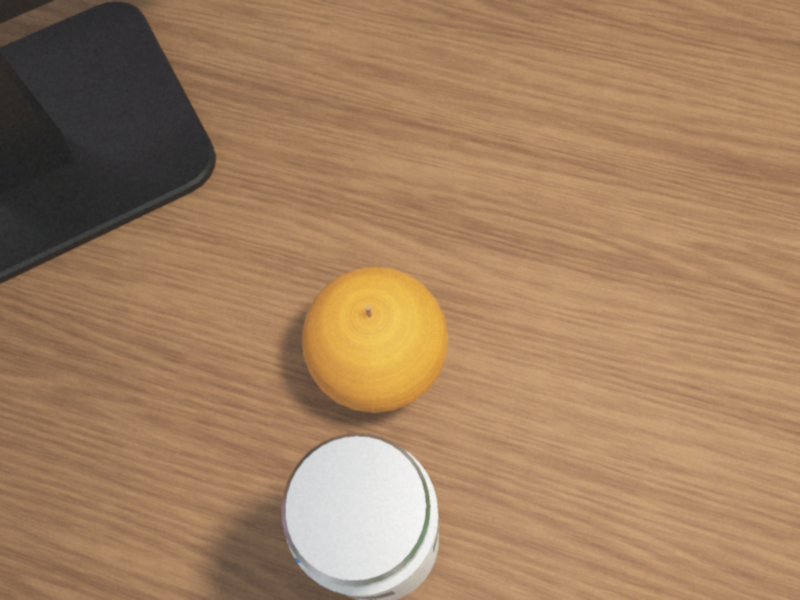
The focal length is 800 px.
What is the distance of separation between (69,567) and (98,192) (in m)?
0.223

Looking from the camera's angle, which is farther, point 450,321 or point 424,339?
point 450,321

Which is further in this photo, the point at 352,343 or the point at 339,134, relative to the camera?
the point at 339,134

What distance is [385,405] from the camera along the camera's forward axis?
0.405m

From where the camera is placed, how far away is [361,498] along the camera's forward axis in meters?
0.305

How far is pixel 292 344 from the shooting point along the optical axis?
0.464 metres

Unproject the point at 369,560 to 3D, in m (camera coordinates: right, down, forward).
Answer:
(-0.011, 0.097, 0.296)

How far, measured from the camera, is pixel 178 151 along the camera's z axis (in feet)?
1.664

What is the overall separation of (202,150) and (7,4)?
133 mm

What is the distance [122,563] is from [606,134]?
0.381 m

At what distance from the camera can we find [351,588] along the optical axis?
0.309m

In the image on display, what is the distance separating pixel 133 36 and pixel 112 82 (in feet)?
0.128

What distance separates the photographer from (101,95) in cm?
52.7

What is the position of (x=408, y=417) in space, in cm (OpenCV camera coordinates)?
(0.5, 6.6, 44.4)

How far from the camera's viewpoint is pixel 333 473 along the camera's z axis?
0.309 metres

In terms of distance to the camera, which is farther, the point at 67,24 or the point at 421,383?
the point at 67,24

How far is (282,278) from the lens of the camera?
0.481 m
